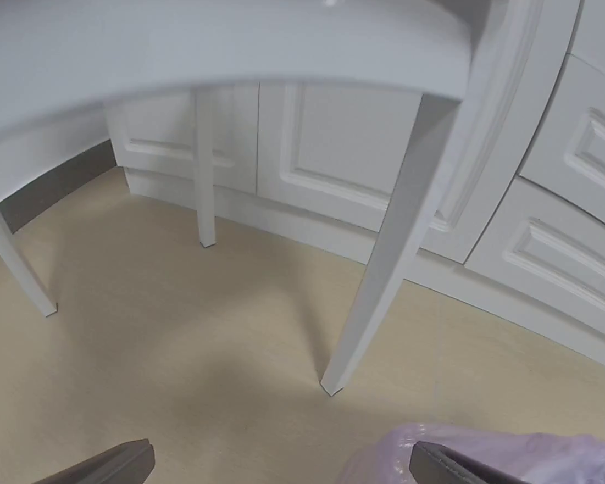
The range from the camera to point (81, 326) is 36.9cm.
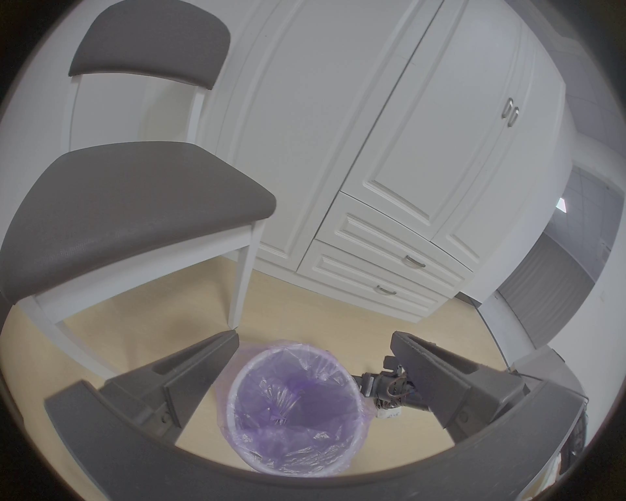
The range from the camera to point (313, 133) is 40.3cm.
